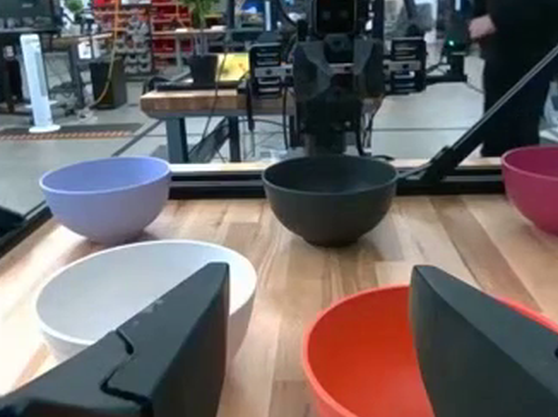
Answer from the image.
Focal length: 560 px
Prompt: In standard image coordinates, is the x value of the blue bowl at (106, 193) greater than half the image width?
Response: no

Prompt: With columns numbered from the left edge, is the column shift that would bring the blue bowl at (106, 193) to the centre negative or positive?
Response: positive

